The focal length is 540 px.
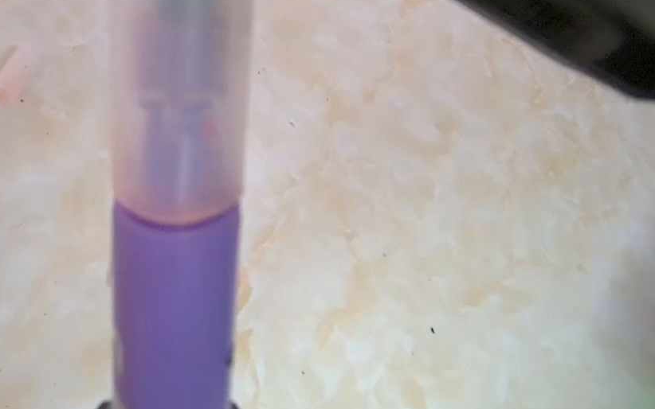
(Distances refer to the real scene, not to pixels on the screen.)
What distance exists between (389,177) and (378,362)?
112 mm

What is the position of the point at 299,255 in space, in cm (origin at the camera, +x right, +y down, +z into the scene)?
(-1.9, 2.6, 32.1)

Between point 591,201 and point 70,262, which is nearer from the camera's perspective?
point 70,262

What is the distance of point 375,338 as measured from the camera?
0.324 metres

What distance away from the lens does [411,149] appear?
1.302ft

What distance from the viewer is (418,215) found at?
375mm

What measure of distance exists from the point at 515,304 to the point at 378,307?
0.095 metres

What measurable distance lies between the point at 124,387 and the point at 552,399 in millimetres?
344

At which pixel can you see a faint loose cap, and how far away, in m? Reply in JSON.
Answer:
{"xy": [8, 76], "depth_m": 0.269}

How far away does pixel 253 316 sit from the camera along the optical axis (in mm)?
292

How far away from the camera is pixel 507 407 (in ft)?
1.142

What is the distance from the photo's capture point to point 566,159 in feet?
1.530

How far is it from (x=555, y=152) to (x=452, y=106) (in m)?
0.084

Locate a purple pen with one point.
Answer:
(177, 329)

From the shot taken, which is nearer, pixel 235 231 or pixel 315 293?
pixel 235 231

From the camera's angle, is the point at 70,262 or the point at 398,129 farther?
the point at 398,129

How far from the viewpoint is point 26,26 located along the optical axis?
0.287m

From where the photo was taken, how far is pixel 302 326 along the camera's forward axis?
304 mm

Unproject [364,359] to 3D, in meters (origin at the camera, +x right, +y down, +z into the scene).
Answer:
(0.015, 0.075, 0.315)
